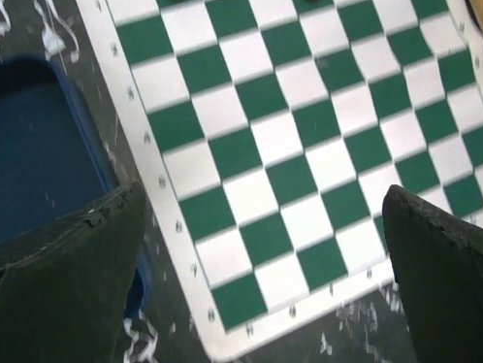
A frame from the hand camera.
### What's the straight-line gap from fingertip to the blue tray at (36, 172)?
23 centimeters.

